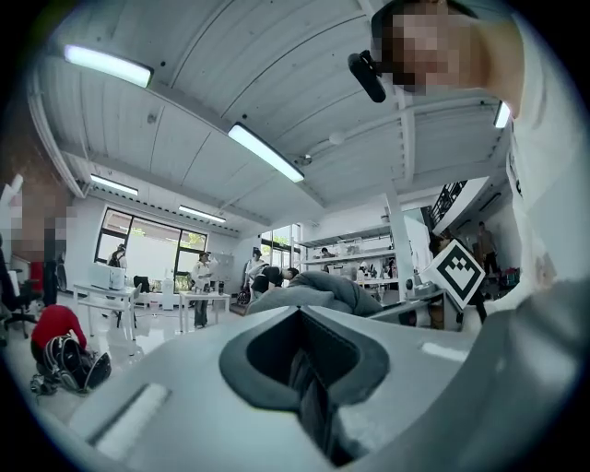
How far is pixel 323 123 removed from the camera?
4.650 feet

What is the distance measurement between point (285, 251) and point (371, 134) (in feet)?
18.228

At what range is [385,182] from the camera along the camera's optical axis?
2.405 meters

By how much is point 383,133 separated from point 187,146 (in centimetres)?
281.8

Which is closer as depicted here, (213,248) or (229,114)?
(229,114)

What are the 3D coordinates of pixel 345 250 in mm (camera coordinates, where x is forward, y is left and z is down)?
(2327, -854, 231)

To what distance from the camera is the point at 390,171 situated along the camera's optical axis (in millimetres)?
2153

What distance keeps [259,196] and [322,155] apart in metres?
1.701

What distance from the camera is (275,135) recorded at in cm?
159.1

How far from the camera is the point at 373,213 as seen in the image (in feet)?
20.304

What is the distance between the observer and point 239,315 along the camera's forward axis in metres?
3.294

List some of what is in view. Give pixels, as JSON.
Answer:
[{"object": "slit", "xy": [309, 405]}, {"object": "grey garment", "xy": [319, 293]}]

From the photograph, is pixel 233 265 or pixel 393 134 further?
pixel 233 265

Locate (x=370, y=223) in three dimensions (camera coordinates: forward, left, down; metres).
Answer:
(6.214, -3.572, -0.651)

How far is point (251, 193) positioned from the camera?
2907mm

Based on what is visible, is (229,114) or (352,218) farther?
(352,218)

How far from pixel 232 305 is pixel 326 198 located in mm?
4401

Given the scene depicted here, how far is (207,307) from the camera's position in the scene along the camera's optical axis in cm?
345.8
